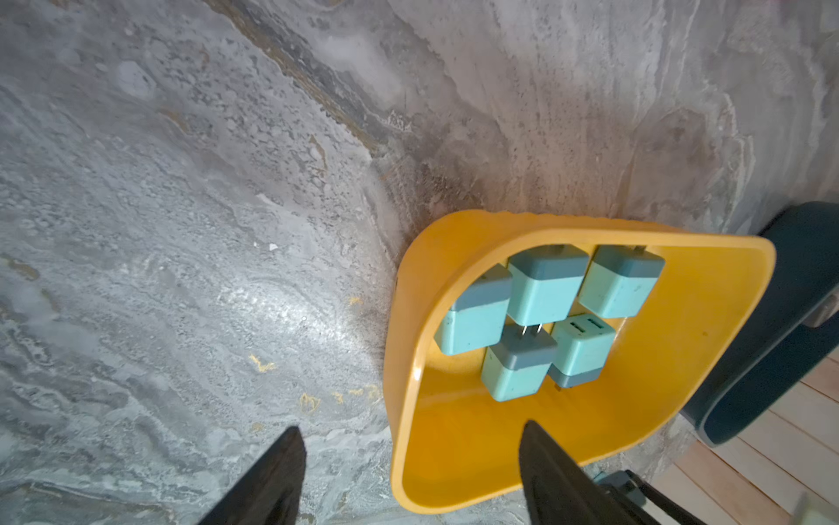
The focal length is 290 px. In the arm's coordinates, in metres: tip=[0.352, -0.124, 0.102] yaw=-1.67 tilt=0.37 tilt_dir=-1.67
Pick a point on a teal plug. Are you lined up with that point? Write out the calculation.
Teal plug: at (517, 359)
Going straight down, the gripper lands at: (357, 295)
Gap right in the picture: about 0.094 m
Gap up in the picture: about -0.048 m
Picture right, in the arm's axes = (cos(yaw), sin(yaw)) = (cos(-1.67), sin(-1.67)) = (-0.099, -0.995)
Picture up, in the arm's axes = (-sin(yaw), cos(yaw)) = (0.995, -0.099)
Move = gap right * picture right + gap up * picture up = 0.094 * (-0.099, -0.995) + (-0.048) * (0.995, -0.099) = (-0.057, -0.089) m
Goal = tip + move = (0.352, -0.124) + (-0.057, -0.089) = (0.295, -0.213) m
Length of the move = sqrt((-0.057)^2 + (-0.089)^2) = 0.106 m
Lined up (within 0.02 m)? 0.106 >= 0.02, so no
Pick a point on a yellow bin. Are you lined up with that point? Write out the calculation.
Yellow bin: at (455, 431)
Going straight down, the gripper lands at: (357, 295)
Gap right in the picture: about 0.054 m
Gap up in the picture: about -0.097 m
Picture right, in the arm's axes = (cos(yaw), sin(yaw)) = (cos(-1.67), sin(-1.67)) = (-0.099, -0.995)
Picture up, in the arm's axes = (-sin(yaw), cos(yaw)) = (0.995, -0.099)
Move = gap right * picture right + gap up * picture up = 0.054 * (-0.099, -0.995) + (-0.097) * (0.995, -0.099) = (-0.102, -0.044) m
Goal = tip + move = (0.352, -0.124) + (-0.102, -0.044) = (0.250, -0.168) m
Length of the move = sqrt((-0.102)^2 + (-0.044)^2) = 0.111 m
Lined up (within 0.02 m)? 0.111 >= 0.02, so no
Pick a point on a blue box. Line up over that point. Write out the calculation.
Blue box: at (470, 329)
Going straight down, the gripper lands at: (357, 295)
Gap right in the picture: about 0.055 m
Gap up in the picture: about -0.014 m
Picture right, in the arm's axes = (cos(yaw), sin(yaw)) = (cos(-1.67), sin(-1.67)) = (-0.099, -0.995)
Picture up, in the arm's axes = (-sin(yaw), cos(yaw)) = (0.995, -0.099)
Move = gap right * picture right + gap up * picture up = 0.055 * (-0.099, -0.995) + (-0.014) * (0.995, -0.099) = (-0.019, -0.053) m
Goal = tip + move = (0.352, -0.124) + (-0.019, -0.053) = (0.333, -0.177) m
Length of the move = sqrt((-0.019)^2 + (-0.053)^2) = 0.056 m
Lined up already (within 0.02 m)? 0.056 >= 0.02, so no
